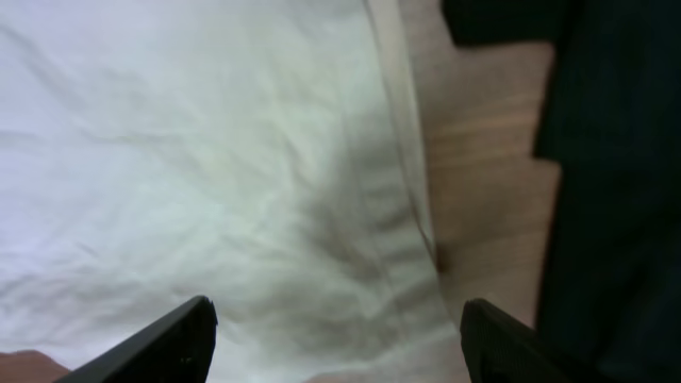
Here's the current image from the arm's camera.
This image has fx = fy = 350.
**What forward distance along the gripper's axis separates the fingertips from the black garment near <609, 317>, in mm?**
83 mm

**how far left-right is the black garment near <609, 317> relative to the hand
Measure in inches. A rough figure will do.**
Right: 6 in

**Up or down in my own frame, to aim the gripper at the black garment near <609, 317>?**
Down

